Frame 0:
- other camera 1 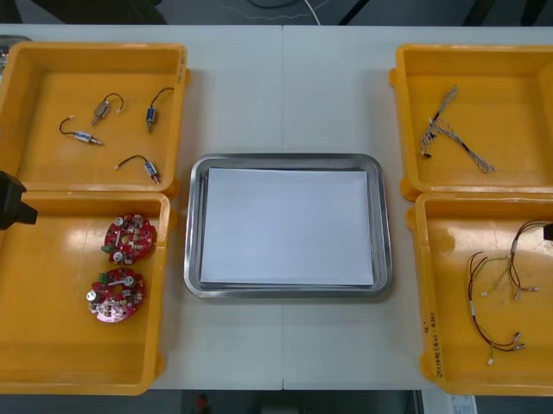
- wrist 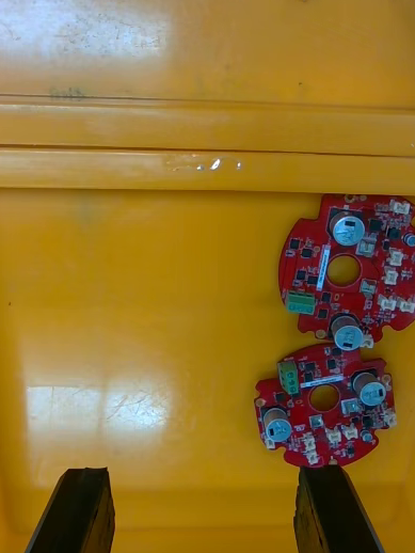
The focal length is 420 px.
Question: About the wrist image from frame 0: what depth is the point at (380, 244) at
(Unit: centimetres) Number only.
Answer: 23.8

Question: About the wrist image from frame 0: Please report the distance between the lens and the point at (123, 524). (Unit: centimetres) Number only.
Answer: 31.6

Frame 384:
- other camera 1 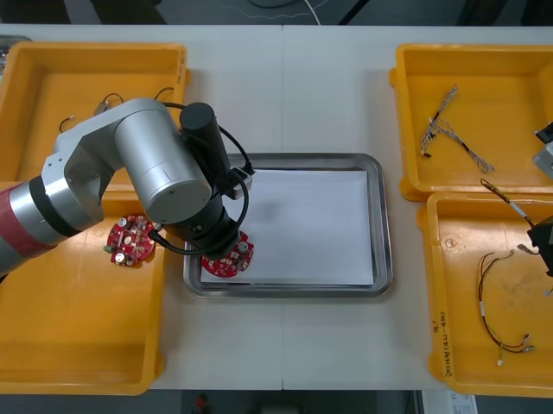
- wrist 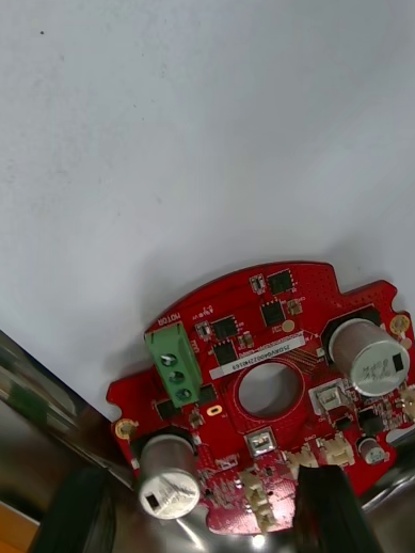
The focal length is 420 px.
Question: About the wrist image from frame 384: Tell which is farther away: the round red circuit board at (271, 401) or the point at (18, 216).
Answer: round red circuit board at (271, 401)

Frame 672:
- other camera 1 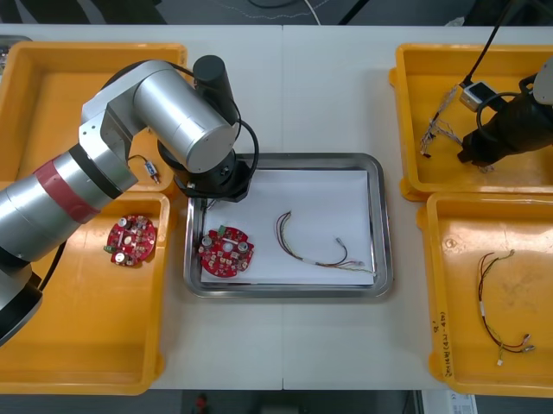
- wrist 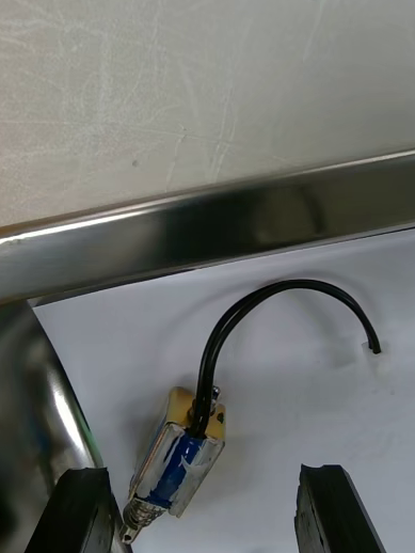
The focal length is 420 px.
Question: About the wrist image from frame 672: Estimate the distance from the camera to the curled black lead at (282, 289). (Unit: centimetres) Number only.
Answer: 10.1

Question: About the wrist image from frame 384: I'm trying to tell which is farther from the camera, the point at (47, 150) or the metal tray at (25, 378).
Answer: metal tray at (25, 378)

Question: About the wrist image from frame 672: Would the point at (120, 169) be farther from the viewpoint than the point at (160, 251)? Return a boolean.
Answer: true

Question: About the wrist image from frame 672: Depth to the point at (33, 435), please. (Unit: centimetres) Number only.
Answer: 10.5

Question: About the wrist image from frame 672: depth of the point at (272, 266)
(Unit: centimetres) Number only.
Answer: 10.1

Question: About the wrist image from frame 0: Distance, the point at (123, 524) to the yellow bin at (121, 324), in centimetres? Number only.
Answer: 17.1

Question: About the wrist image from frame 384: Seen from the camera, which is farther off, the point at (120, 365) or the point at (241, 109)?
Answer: point at (120, 365)

